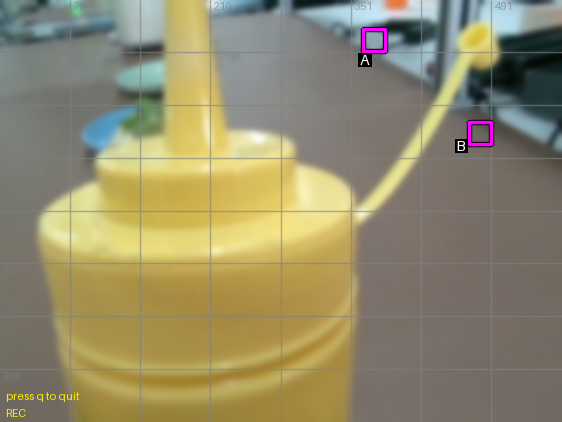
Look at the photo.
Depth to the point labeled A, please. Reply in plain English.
The point labeled A sits about 118.0 cm away.

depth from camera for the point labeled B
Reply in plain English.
About 59.9 cm.

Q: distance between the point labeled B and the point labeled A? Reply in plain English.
Straight line: 66.6 cm.

